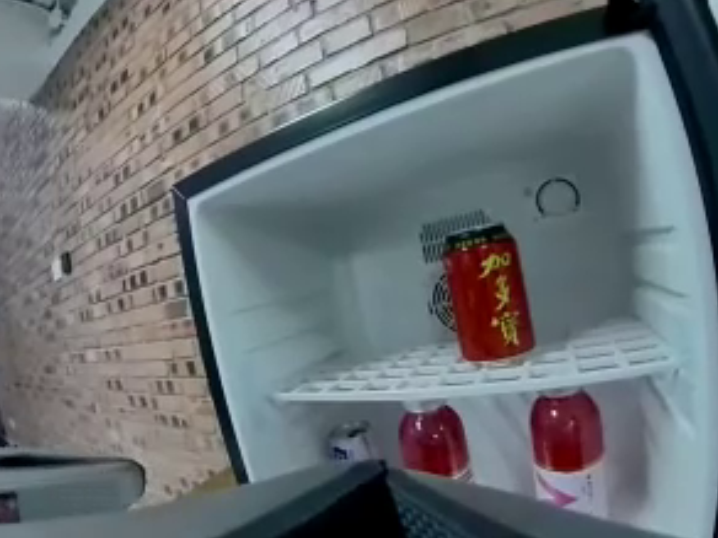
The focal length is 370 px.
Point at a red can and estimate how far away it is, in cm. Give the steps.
Pixel: (493, 325)
Opposite edges: (453, 301), (526, 287)
Size in pixels = sqrt((526 - 453)**2 + (301 - 287)**2) = 74 px
Actual size ~ 6.0 cm
Depth = focal length * actual size / size in pixels = 370 * 6.0 / 74 = 30.0 cm
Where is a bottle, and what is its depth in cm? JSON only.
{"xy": [564, 421], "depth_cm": 28.9}
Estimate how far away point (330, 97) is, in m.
0.694
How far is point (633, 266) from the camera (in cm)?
30.1
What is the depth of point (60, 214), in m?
1.238
